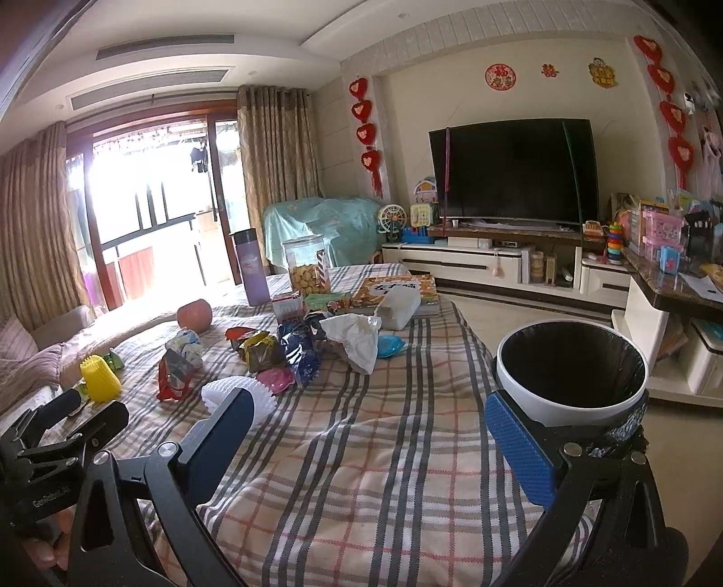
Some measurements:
Behind the spot at pixel 298,529, at a greater camera distance, sits the spot at pixel 342,468, by 57 millimetres.
Behind the spot at pixel 255,248, at a greater camera distance, sits the spot at pixel 226,234, by 1763 millimetres.
Behind the spot at pixel 529,320, at a greater camera distance, sits the spot at pixel 182,276, by 1793 millimetres.
From the viewpoint of this photo, the spot at pixel 240,364 is 393 millimetres away.
